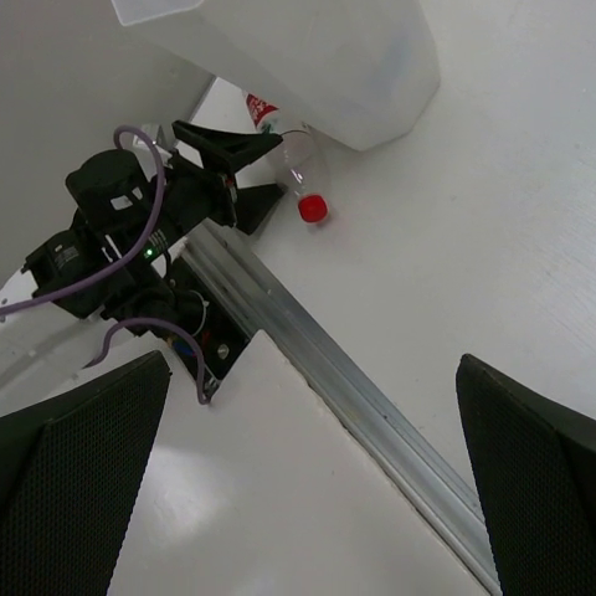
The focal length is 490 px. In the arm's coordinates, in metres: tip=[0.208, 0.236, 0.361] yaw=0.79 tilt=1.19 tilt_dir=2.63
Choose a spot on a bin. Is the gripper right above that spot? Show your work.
Bin: at (307, 50)
Spot straight below the gripper: (534, 398)
Error right in the image ~ -0.111 m
Error up in the image ~ 0.266 m
Image right, in the arm's axes = (cos(yaw), sin(yaw)) = (cos(0.79), sin(0.79)) = (0.704, 0.710)
Image up, in the arm's axes = (-sin(yaw), cos(yaw)) = (-0.710, 0.704)
Move = error right * image right + error up * image up = -0.111 * (0.704, 0.710) + 0.266 * (-0.710, 0.704) = (-0.267, 0.108) m
Target = tip + move = (0.208, 0.236) + (-0.267, 0.108) = (-0.059, 0.344) m
Distance to move = sqrt((-0.267)**2 + 0.108**2) = 0.288 m
Lined up (within 0.02 m)? 0.288 >= 0.02, so no
